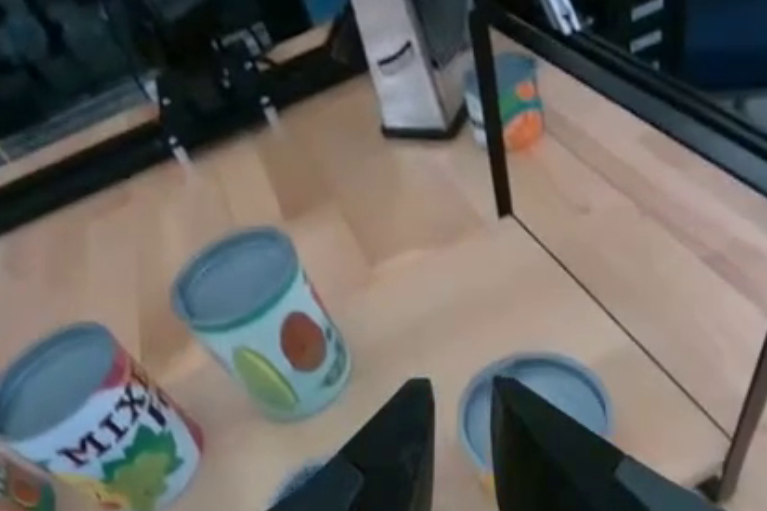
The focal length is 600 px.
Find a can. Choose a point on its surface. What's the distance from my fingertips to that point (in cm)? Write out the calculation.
Where the fingertips would meet: at (459, 402), depth: about 11.0 cm
Can: at (77, 409), depth: about 25.4 cm
Forward = object depth - fingertip depth = 25.4 - 11.0 = 14.4 cm
Right of the fingertips: about -14.9 cm
Down from the fingertips: about 2.9 cm
Distance = sqrt(forward^2 + right^2 + down^2) = sqrt(14.4^2 + (-14.9)^2 + 2.9^2) = 20.9 cm
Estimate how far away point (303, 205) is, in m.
0.54
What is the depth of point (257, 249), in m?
0.30
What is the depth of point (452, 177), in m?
0.51
